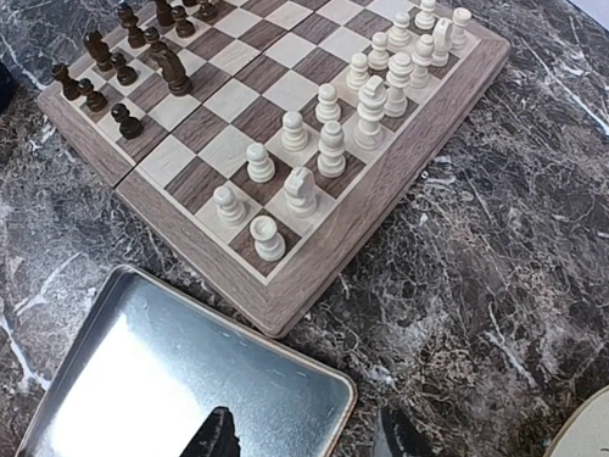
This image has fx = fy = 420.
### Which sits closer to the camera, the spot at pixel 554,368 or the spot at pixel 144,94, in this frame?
The spot at pixel 554,368

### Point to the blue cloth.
Blue cloth not visible

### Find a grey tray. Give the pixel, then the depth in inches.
157,408, 8.8 inches

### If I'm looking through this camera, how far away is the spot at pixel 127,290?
10.0 inches

